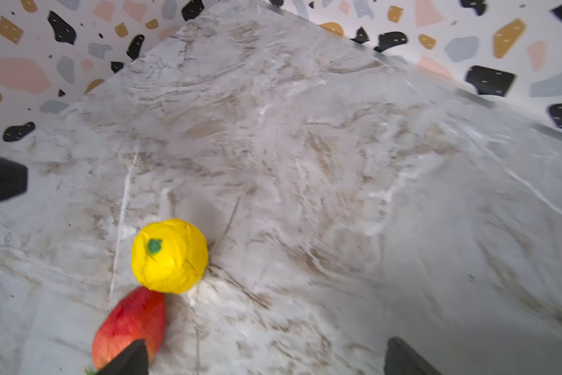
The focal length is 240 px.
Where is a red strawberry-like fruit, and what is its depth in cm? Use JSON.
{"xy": [134, 322], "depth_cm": 20.6}
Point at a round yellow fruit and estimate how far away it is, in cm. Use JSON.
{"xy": [170, 248], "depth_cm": 21.1}
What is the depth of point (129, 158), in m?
0.338
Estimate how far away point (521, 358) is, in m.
0.210
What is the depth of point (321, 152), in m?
0.315
